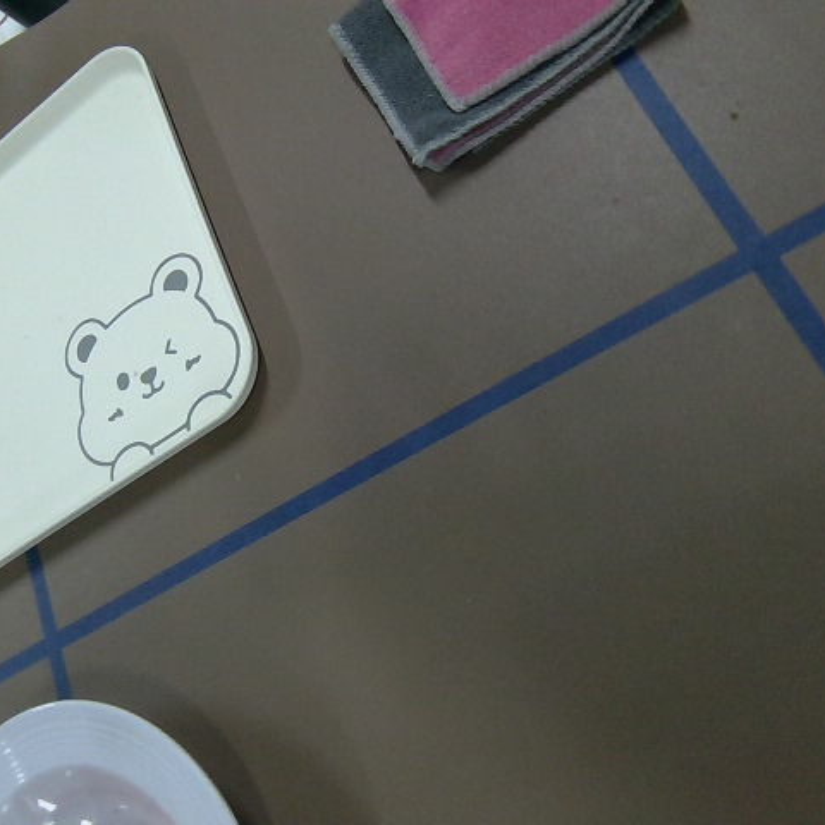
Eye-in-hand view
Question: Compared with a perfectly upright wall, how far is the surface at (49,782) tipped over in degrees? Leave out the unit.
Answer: 72

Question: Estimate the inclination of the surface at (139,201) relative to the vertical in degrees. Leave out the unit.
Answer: 87

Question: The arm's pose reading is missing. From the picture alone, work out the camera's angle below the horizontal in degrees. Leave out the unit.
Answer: 65

